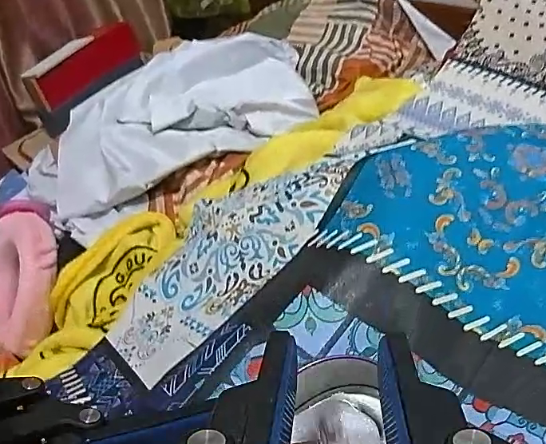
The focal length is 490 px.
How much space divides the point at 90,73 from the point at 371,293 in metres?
1.028

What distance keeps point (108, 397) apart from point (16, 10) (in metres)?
1.630

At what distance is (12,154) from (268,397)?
1.264 m

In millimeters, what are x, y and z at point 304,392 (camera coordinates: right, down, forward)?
(12, 70, 194)

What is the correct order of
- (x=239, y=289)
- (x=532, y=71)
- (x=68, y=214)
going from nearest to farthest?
(x=239, y=289)
(x=532, y=71)
(x=68, y=214)

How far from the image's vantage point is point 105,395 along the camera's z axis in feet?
0.916

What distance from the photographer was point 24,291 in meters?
0.563

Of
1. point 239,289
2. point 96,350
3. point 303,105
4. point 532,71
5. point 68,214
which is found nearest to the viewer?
point 239,289

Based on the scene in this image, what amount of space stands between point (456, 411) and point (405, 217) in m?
0.188

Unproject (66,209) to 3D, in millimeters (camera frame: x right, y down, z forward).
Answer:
(-303, -19, 678)

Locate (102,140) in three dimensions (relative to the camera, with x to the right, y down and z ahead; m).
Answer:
(-0.269, -0.127, 0.735)

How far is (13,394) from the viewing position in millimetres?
141

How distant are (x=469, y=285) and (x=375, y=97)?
0.344 m

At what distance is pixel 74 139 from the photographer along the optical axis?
76.7 centimetres

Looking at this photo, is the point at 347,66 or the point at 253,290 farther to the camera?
the point at 347,66

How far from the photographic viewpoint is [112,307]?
1.776ft

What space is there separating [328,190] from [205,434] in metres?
0.237

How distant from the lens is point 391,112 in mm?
504

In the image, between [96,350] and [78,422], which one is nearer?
[78,422]

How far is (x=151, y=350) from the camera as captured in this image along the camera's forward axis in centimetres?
29.9

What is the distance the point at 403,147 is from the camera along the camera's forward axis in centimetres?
30.9

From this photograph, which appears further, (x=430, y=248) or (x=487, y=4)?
(x=487, y=4)

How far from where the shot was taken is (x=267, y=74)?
2.867 feet
